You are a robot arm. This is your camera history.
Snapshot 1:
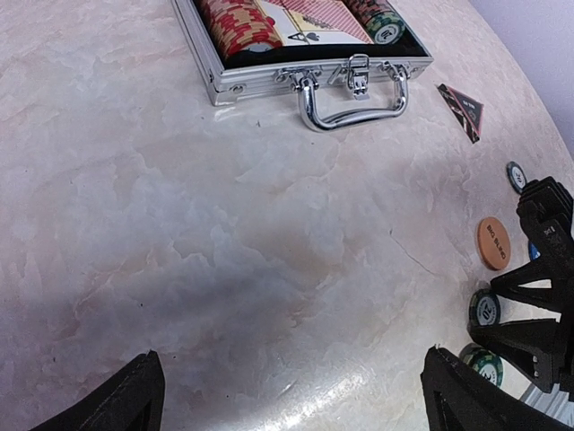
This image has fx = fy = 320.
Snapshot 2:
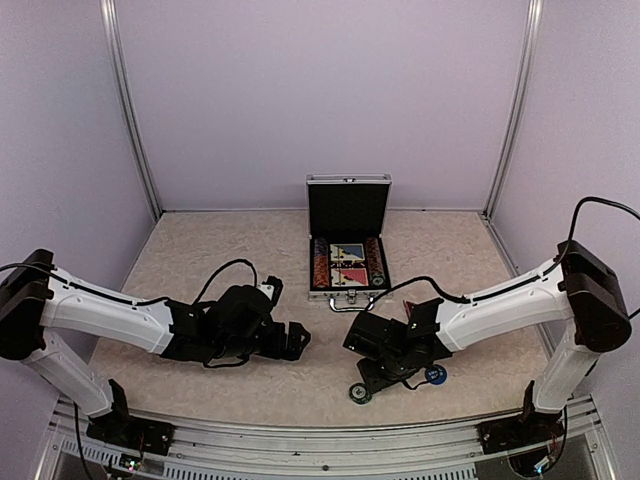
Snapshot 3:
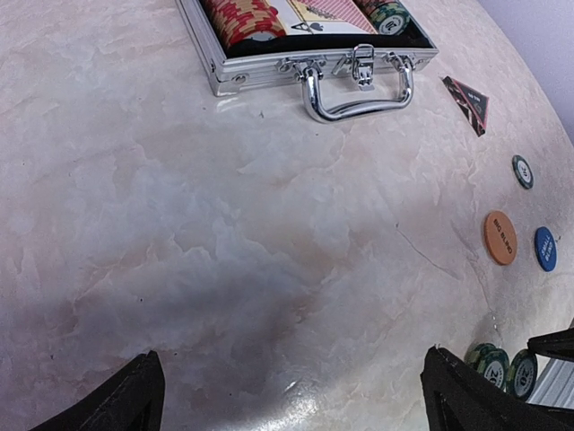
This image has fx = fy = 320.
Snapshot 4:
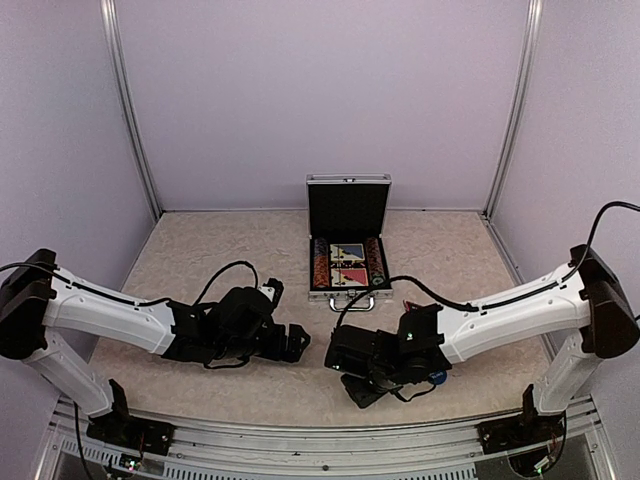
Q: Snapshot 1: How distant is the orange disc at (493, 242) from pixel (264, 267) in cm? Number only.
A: 20.5
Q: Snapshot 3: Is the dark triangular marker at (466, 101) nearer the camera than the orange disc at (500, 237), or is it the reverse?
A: orange disc
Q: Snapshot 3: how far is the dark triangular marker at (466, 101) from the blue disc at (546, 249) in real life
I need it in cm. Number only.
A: 17.9
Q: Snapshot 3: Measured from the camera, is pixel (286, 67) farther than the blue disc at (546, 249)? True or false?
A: false
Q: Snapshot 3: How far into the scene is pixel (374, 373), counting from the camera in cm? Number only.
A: 16.7
